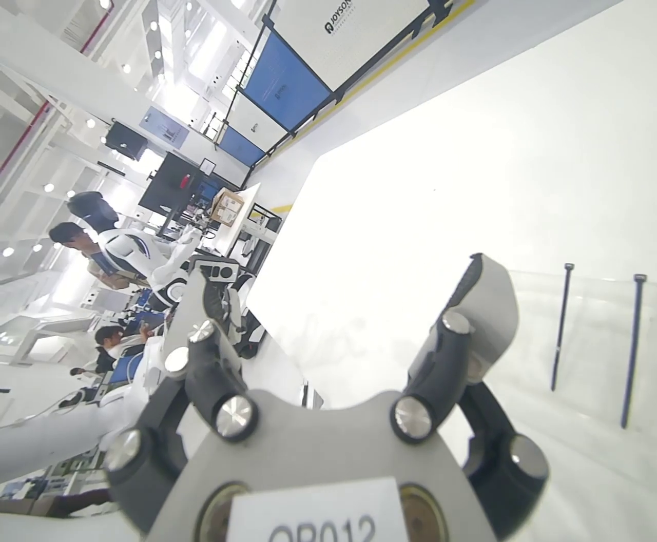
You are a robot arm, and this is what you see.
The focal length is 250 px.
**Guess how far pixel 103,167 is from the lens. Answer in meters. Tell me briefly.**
From the lens, pixel 103,167 is about 4.843 m away.

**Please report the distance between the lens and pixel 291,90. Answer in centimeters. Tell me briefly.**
From the viewpoint of this photo, pixel 291,90 is 313.4 cm away.

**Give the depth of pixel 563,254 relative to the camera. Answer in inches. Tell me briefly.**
The camera is separated from pixel 563,254 by 8.3 in.

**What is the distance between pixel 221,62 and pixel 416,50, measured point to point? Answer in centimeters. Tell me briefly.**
The distance separating pixel 221,62 and pixel 416,50 is roughly 513.8 cm.

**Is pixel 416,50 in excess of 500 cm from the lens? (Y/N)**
N

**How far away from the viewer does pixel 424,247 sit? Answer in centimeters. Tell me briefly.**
The estimated depth of pixel 424,247 from the camera is 33.2 cm.

